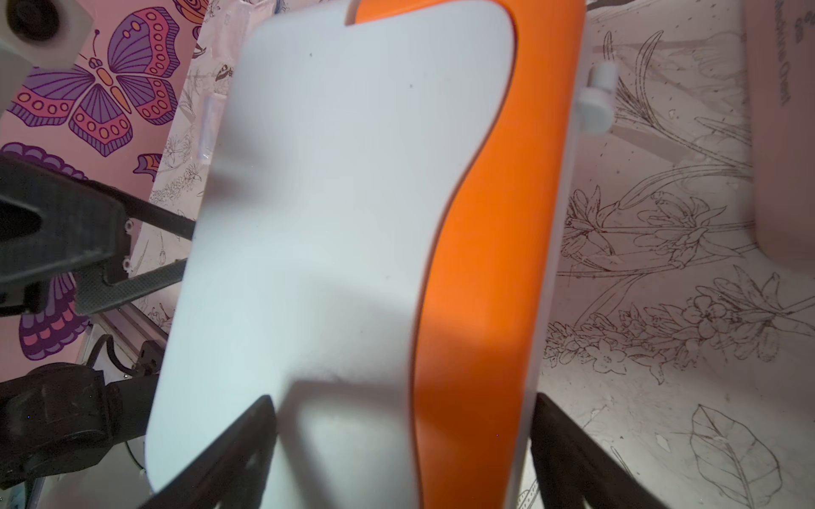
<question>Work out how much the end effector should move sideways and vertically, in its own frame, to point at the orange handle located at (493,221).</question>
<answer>right: 24 millimetres, up: 61 millimetres</answer>
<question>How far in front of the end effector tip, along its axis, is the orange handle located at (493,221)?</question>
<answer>7 millimetres</answer>
